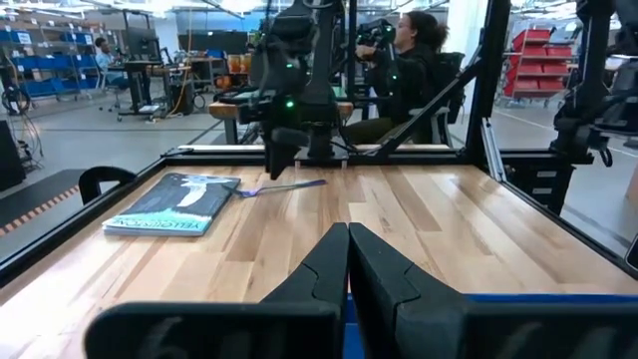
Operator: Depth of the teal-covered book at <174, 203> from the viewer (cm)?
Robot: 55.5 cm
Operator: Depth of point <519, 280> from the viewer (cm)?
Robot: 37.6 cm
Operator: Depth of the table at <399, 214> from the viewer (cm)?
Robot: 53.5 cm
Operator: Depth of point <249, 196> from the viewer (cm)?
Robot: 60.1 cm
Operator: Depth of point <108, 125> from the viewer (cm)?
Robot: 498.8 cm
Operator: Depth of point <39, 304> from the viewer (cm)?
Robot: 34.0 cm
